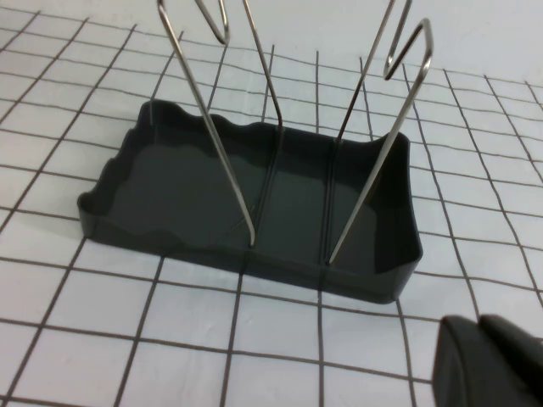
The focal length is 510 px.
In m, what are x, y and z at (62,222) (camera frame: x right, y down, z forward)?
(-0.130, 0.005, 0.324)

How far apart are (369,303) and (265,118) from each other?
0.673ft

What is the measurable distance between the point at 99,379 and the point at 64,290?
0.06 m

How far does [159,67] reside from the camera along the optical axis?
1.596ft

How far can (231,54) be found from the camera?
1.729ft

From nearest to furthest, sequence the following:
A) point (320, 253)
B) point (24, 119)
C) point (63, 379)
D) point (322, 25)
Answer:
point (63, 379)
point (320, 253)
point (24, 119)
point (322, 25)

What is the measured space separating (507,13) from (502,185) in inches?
8.39

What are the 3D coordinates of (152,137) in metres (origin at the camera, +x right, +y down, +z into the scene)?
(-0.091, -0.060, 0.401)

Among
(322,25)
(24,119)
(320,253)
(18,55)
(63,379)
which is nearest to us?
(63,379)

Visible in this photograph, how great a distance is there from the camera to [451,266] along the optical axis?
35.3cm

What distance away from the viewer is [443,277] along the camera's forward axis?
34.4 centimetres

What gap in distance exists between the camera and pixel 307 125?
453 mm

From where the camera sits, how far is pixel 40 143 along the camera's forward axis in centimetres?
37.7

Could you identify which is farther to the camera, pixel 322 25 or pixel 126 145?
pixel 322 25

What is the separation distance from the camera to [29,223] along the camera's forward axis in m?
0.32

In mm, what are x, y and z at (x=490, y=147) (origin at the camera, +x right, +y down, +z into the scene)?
(202, -62, 474)

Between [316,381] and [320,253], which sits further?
[320,253]

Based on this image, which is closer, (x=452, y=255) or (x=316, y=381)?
(x=316, y=381)

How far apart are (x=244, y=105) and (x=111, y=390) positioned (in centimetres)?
28.4

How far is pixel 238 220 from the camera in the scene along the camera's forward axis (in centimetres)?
35.2

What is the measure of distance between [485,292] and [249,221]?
17.1 centimetres

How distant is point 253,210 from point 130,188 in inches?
3.40

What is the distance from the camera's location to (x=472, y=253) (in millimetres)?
366
